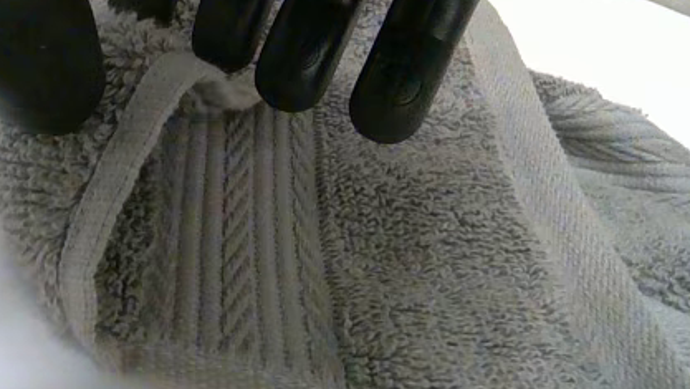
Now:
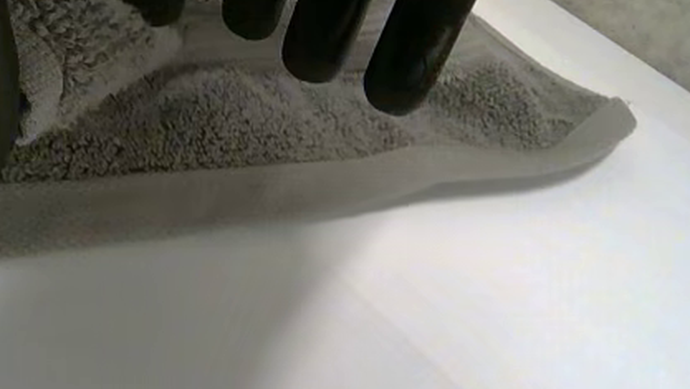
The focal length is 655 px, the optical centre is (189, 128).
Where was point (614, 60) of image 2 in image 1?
out of view
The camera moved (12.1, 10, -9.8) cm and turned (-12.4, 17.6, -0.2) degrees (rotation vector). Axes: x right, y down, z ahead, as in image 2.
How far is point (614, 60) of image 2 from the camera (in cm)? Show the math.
Match in image 1: out of view, so can't triangulate
Estimated depth ≈ 55.8 cm
